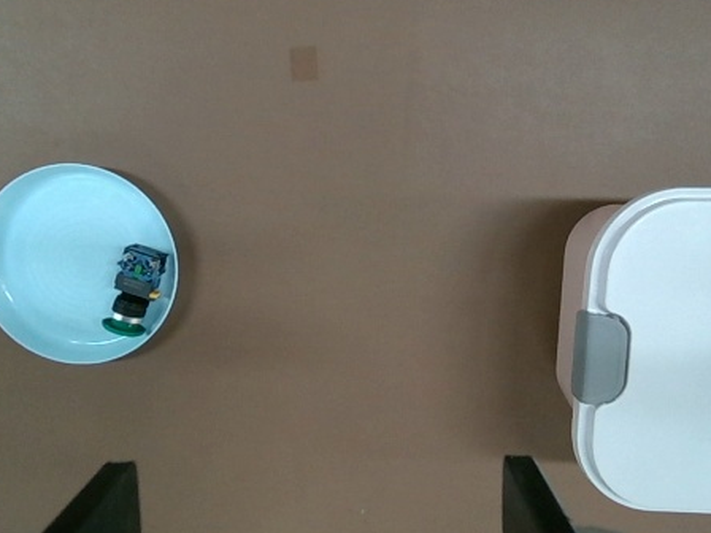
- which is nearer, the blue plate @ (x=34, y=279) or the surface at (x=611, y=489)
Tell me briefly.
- The surface at (x=611, y=489) is closer.
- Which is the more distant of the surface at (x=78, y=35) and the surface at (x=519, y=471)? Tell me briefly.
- The surface at (x=78, y=35) is further away.
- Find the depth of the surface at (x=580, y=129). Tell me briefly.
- That's 547 mm.
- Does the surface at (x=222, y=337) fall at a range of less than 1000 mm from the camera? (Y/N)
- Y
